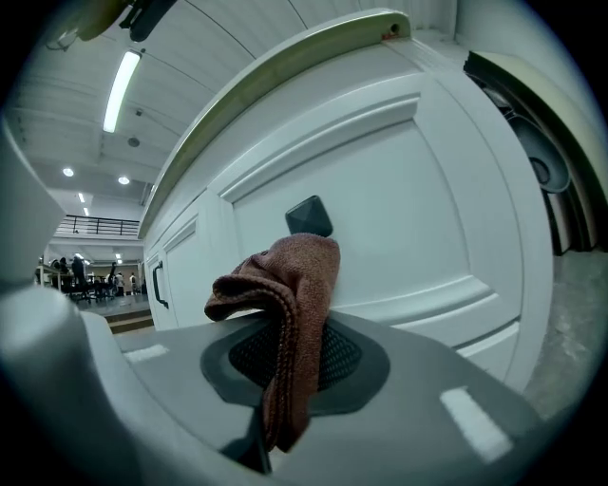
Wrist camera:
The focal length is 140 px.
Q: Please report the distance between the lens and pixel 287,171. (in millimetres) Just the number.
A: 126
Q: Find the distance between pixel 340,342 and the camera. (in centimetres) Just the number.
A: 6.6
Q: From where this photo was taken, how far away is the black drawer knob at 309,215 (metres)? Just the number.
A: 0.096
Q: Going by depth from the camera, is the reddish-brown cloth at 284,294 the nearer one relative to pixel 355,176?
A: Yes
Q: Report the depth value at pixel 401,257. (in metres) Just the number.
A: 0.085
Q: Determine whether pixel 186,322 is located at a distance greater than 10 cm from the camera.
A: Yes
